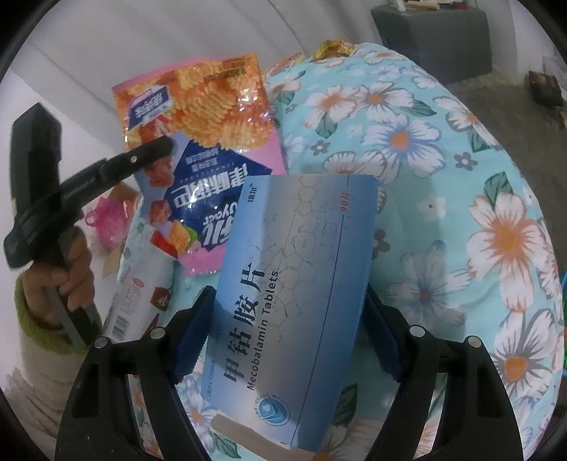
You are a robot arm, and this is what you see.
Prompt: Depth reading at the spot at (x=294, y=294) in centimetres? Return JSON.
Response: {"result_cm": 8.7}

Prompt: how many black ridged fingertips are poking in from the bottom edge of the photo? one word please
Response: two

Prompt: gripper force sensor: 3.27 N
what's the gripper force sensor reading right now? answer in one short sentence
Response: the gripper force sensor reads 3.27 N.

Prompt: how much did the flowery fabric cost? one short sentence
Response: i can't tell what it cost from the photo.

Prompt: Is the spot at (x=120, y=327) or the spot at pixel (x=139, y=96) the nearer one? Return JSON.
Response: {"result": "spot at pixel (x=139, y=96)"}

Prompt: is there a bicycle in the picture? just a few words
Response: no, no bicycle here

